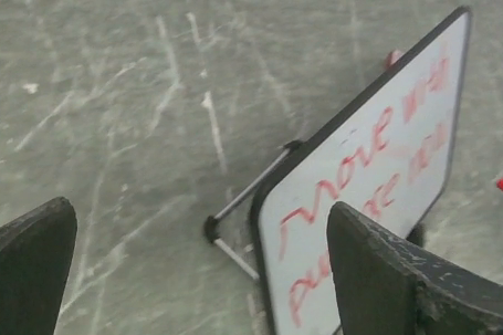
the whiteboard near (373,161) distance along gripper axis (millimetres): 136
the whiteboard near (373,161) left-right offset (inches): 4.6 right
